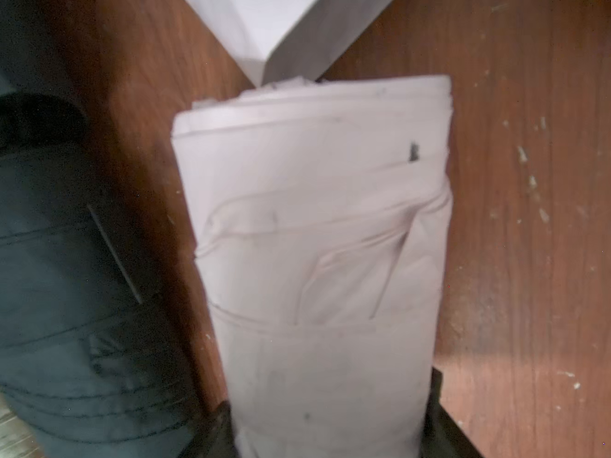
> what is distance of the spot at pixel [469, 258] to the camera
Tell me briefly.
The distance between the lens and the spot at pixel [469, 258] is 97 mm.
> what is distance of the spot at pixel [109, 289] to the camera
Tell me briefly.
The distance between the lens and the spot at pixel [109, 289] is 103 mm.
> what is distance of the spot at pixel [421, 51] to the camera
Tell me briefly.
The distance between the lens and the spot at pixel [421, 51] is 86 mm.
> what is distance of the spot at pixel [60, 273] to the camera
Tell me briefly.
The distance between the lens and the spot at pixel [60, 273] is 96 mm.
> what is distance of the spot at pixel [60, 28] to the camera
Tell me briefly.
The distance between the lens and the spot at pixel [60, 28] is 109 mm.
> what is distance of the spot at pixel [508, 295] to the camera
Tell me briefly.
The distance between the lens and the spot at pixel [508, 295] is 96 mm.
